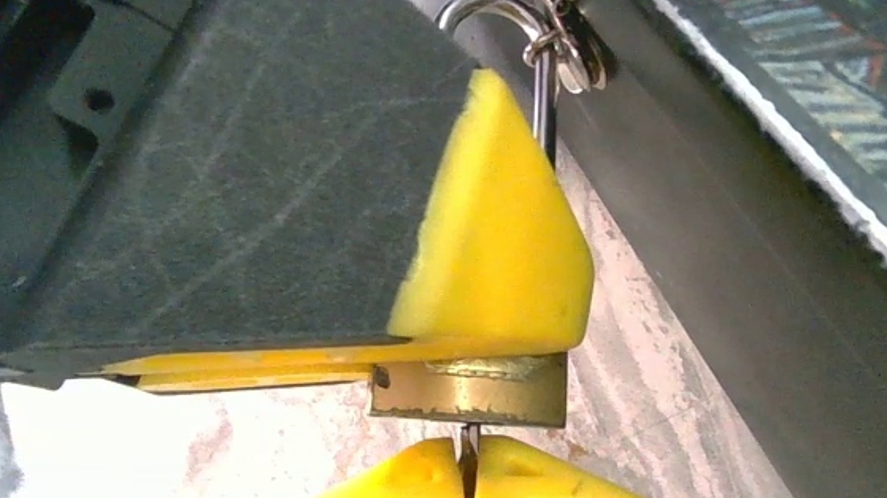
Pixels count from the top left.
Should the gripper go up or down in the onboard camera view so it's aimed squarely at the brass padlock seen at (470, 390)?
Up.
What's the depth of the brass padlock seen at (470, 390) in this frame?
3.4 inches.
Determine the lateral and vertical displacement of the end effector required to align it with the thin silver key seen at (468, 444) in the gripper frame.
0.0 inches to the left / 0.3 inches up.
